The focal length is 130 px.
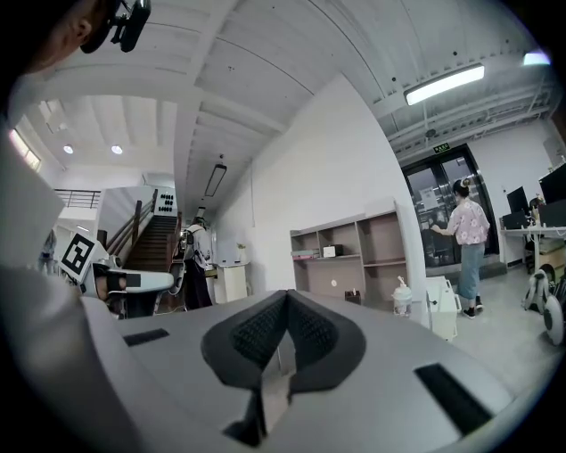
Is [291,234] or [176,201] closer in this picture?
[291,234]

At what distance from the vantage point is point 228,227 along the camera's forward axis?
10.761 feet

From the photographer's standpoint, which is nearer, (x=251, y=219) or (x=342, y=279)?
(x=342, y=279)

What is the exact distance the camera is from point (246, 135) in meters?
1.869

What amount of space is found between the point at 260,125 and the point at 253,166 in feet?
2.519

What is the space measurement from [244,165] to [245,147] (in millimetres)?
504

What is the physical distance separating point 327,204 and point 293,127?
1.196m

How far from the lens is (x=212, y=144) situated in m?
1.913

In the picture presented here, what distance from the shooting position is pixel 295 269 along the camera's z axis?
1192 mm

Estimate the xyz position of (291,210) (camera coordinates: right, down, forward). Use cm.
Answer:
(9.7, -18.0, 145.4)

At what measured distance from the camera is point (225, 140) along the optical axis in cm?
187.7

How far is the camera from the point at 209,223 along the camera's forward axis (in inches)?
216.47

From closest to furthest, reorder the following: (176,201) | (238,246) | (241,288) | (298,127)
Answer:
1. (298,127)
2. (241,288)
3. (238,246)
4. (176,201)

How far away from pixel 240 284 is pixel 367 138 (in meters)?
2.122

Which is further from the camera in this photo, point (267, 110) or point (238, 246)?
point (238, 246)

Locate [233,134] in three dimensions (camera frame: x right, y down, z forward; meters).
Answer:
(-0.767, -1.432, 1.791)

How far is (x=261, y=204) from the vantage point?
1.984 metres

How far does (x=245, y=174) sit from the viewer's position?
2628mm

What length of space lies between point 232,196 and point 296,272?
273.2cm

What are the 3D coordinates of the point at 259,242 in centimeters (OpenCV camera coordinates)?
(-34.3, 23.2, 197.4)

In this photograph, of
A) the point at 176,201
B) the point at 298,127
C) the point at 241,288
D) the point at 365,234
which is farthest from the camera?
the point at 176,201

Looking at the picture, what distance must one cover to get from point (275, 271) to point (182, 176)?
8.419 ft

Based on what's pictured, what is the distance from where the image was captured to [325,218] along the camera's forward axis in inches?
43.67
